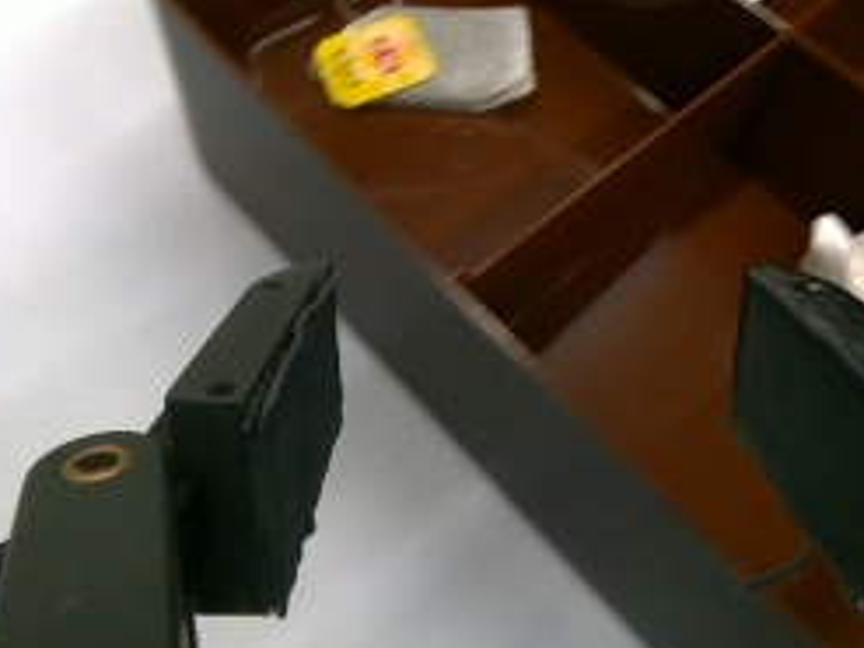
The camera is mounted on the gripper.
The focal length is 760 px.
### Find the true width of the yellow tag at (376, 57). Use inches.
around 1.3 in

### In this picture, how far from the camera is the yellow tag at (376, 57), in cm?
around 22.9 cm

